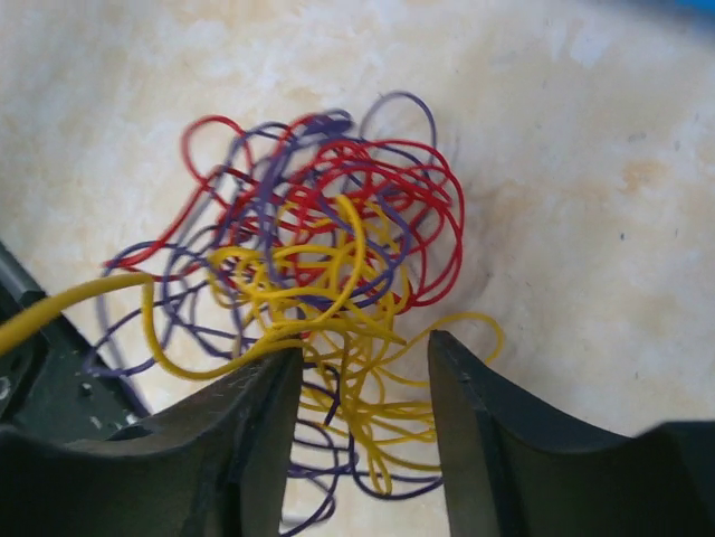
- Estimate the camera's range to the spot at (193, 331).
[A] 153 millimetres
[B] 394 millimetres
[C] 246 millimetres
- C
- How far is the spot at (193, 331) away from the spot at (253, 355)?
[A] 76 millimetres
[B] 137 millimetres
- B
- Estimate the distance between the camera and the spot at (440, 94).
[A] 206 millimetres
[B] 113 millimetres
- A
